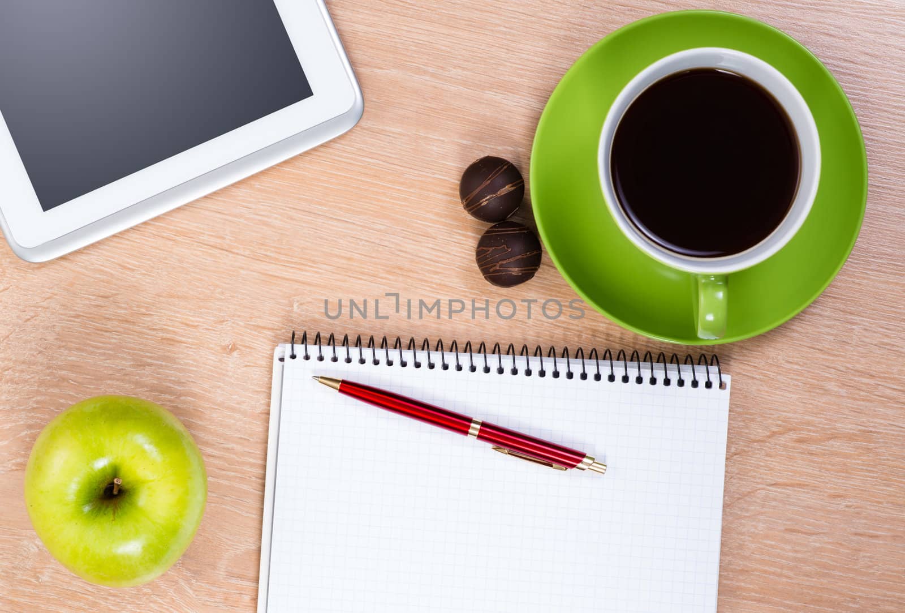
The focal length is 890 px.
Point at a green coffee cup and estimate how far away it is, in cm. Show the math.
Location: (787, 226)
Edge pixels: (711, 338), (725, 50)
Size in pixels = sqrt((725 - 711)**2 + (338 - 50)**2) = 288 px
Actual size ~ 11.6 cm
Depth = focal length * actual size / size in pixels = 890 * 11.6 / 288 = 35.8 cm
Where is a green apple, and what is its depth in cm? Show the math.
Location: (116, 490)
Edge pixels: (102, 395), (129, 584)
Size in pixels = sqrt((129 - 102)**2 + (584 - 395)**2) = 191 px
Actual size ~ 8.0 cm
Depth = focal length * actual size / size in pixels = 890 * 8.0 / 191 = 37.3 cm
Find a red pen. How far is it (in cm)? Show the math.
Location: (470, 428)
Edge pixels: (312, 377), (606, 469)
Size in pixels = sqrt((606 - 312)**2 + (469 - 377)**2) = 308 px
Actual size ~ 14.0 cm
Depth = focal length * actual size / size in pixels = 890 * 14.0 / 308 = 40.5 cm
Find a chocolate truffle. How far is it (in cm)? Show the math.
Location: (491, 189)
Edge pixels: (462, 205), (520, 173)
Size in pixels = sqrt((520 - 462)**2 + (205 - 173)**2) = 66 px
Actual size ~ 2.9 cm
Depth = focal length * actual size / size in pixels = 890 * 2.9 / 66 = 39.1 cm
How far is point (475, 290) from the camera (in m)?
0.42
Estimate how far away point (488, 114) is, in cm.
41.3
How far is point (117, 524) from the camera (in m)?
0.37
